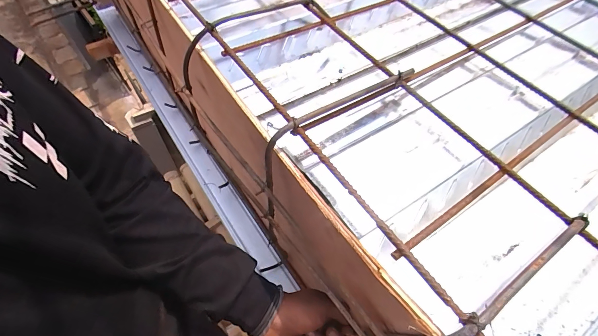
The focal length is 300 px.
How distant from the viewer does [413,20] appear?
0.573 m

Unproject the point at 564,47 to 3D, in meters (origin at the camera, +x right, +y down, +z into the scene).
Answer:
(0.396, -0.180, 0.454)

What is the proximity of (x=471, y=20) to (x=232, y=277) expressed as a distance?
0.628m

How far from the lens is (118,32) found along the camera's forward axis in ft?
3.386

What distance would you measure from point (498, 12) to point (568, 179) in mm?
388

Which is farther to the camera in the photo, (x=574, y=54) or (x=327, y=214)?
(x=574, y=54)

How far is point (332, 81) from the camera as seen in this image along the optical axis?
1.544 ft

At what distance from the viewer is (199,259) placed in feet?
1.165

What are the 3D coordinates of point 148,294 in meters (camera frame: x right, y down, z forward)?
(-0.175, 0.147, 0.350)

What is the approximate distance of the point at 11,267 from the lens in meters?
0.177

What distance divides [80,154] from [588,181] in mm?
591

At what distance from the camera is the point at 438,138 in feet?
1.124

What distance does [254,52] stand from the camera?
482 mm

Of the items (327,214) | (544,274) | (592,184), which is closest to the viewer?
(327,214)

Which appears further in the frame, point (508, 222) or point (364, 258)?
point (508, 222)

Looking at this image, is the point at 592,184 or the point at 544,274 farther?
the point at 592,184

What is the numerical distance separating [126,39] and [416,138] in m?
1.041

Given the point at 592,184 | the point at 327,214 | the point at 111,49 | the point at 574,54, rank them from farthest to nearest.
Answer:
the point at 111,49 → the point at 574,54 → the point at 592,184 → the point at 327,214

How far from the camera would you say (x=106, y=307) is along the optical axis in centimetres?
27.5

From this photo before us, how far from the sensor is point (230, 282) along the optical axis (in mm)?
362

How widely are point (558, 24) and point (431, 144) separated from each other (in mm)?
381

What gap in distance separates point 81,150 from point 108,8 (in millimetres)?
1028

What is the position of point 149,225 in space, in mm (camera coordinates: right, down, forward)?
(-167, 64, 338)
